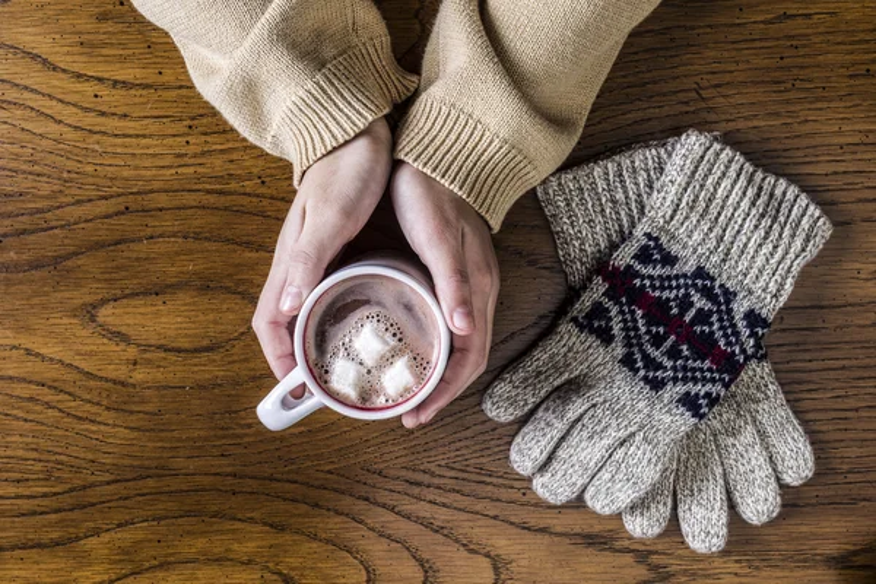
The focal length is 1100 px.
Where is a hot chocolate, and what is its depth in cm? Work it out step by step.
Position in the image: (371, 340)
Edges: (305, 330), (437, 352)
Size in pixels = sqrt((437 - 305)**2 + (352 - 330)**2) = 134 px
Actual size ~ 7.1 cm
Depth = focal length * actual size / size in pixels = 1100 * 7.1 / 134 = 58.3 cm
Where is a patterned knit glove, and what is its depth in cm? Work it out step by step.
Position in the image: (735, 424)
Edges: (586, 167), (752, 523)
Size in pixels = sqrt((752 - 586)**2 + (523 - 167)**2) = 393 px
Actual size ~ 25.5 cm
Depth = focal length * actual size / size in pixels = 1100 * 25.5 / 393 = 71.4 cm
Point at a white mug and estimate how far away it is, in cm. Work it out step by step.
Position in the image: (316, 394)
Edges: (269, 428), (427, 279)
Size in pixels = sqrt((427 - 269)**2 + (428 - 279)**2) = 217 px
Actual size ~ 11.7 cm
Depth = focal length * actual size / size in pixels = 1100 * 11.7 / 217 = 59.3 cm
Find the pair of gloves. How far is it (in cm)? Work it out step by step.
Position in the image: (665, 340)
Edges: (638, 536), (694, 133)
Size in pixels = sqrt((694 - 638)**2 + (536 - 133)**2) = 407 px
Actual size ~ 26.2 cm
Depth = focal length * actual size / size in pixels = 1100 * 26.2 / 407 = 70.8 cm
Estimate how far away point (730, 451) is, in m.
0.725
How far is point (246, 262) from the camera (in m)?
0.707
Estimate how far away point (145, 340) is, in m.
0.713
